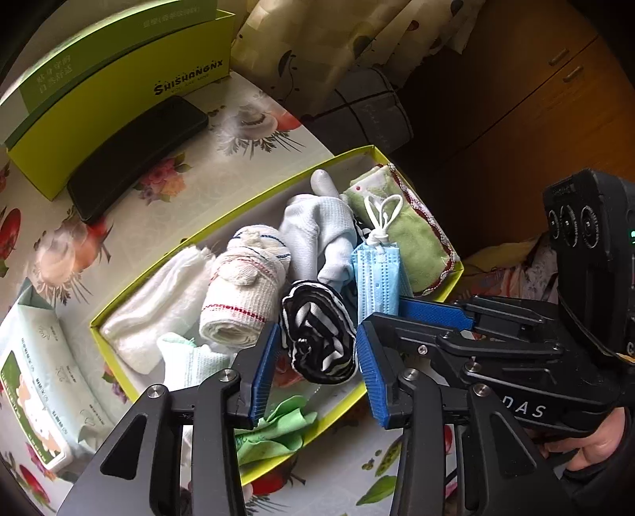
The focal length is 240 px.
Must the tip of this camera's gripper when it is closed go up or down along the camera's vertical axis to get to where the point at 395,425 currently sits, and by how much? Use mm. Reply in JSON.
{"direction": "down", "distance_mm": 17}

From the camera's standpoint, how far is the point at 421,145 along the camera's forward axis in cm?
76.4

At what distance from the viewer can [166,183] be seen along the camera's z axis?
18.3cm

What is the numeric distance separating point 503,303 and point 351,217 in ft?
0.407

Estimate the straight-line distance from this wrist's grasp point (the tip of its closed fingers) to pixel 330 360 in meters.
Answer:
0.026

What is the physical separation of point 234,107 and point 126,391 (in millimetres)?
288

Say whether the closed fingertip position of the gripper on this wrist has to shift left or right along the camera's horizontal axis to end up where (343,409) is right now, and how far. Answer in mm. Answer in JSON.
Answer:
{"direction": "right", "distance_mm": 19}

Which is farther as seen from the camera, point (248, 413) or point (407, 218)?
point (407, 218)

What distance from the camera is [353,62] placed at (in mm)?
260

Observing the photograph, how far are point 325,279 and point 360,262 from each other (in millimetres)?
24

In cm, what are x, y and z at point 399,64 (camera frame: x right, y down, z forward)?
(23.7, -57.1, 48.4)

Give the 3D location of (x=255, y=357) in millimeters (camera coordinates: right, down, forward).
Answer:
(-24, 36, 90)

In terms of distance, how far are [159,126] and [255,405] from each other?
0.261 metres

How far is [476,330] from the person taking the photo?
140mm

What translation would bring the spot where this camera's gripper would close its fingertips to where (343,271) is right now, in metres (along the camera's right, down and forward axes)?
(0.017, -0.032, 0.018)

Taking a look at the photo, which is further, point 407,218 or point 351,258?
point 407,218

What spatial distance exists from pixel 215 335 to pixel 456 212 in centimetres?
96.6

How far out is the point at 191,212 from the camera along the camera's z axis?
0.603ft

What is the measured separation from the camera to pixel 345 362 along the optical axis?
14.4cm

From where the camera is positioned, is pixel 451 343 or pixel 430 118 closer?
pixel 451 343

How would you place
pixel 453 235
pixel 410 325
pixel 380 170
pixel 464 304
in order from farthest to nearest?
pixel 453 235, pixel 380 170, pixel 464 304, pixel 410 325

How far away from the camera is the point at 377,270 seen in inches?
5.49

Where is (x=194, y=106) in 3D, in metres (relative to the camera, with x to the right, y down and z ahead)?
(-0.131, -0.172, 0.198)

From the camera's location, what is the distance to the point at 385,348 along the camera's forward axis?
96mm

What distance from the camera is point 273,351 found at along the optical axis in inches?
4.09

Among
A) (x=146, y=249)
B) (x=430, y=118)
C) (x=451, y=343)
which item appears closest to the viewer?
(x=451, y=343)

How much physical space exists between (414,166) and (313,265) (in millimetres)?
879
